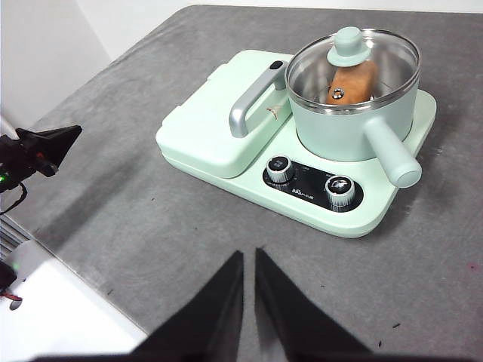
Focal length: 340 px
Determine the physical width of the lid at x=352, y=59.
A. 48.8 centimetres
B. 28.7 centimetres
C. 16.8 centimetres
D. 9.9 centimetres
D.
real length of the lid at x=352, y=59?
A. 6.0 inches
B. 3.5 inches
A.
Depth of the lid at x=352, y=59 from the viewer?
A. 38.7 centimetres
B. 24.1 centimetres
A.
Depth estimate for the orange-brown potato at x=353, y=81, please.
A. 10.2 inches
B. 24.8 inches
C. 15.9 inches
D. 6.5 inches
C.
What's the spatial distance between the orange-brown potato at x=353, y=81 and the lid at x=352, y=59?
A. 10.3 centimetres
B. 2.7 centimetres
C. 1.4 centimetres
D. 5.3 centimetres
B.
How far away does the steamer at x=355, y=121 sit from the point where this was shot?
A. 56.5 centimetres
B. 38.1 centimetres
B.
